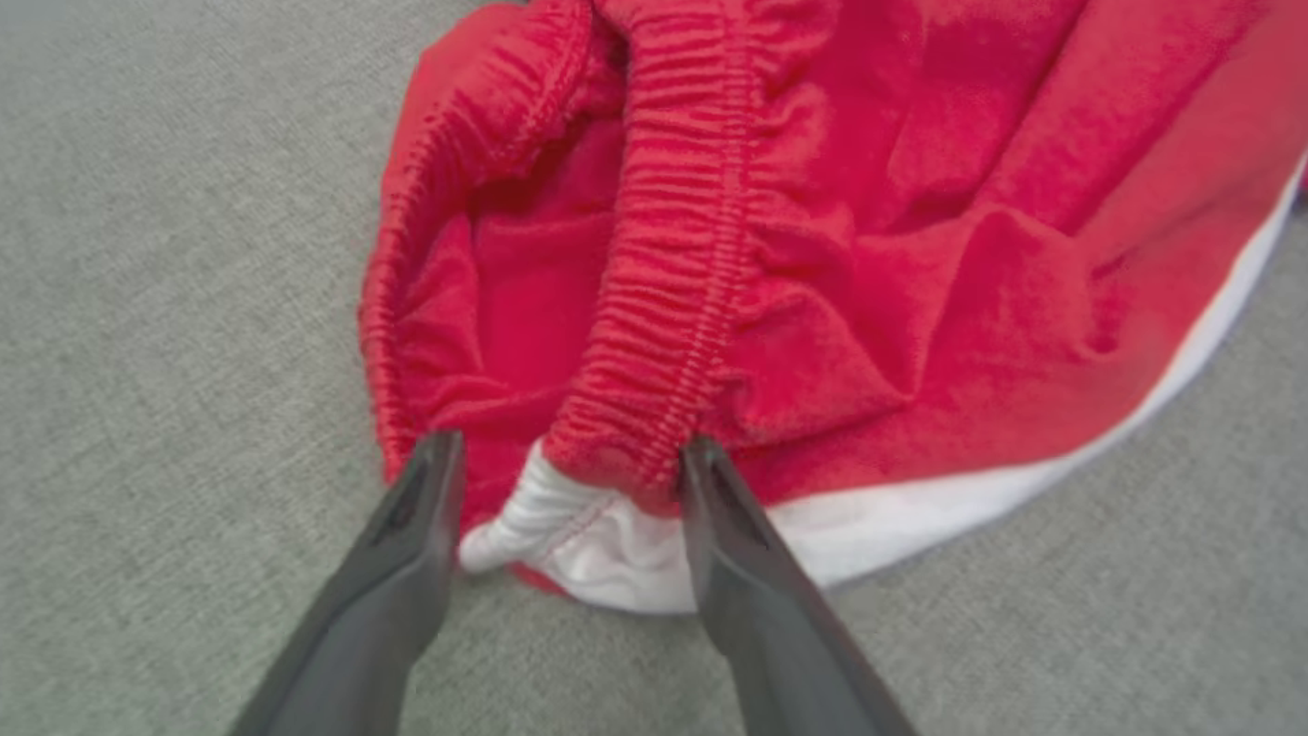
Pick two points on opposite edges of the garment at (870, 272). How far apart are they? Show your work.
Real size: about 15.7 cm
Edge pixels: (368, 272), (1256, 272)
Size in the image = 1256 - 368 = 888 px
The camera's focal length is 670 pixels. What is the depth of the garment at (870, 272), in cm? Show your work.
Distance from the camera = focal length * real size / size in the image = 670 * 15.7 / 888 = 11.8 cm
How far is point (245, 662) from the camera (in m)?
0.10
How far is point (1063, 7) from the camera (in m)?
0.13
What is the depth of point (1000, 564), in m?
0.11
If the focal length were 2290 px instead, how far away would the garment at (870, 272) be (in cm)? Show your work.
Distance from the camera = focal length * real size / size in the image = 2290 * 15.7 / 888 = 40.5 cm
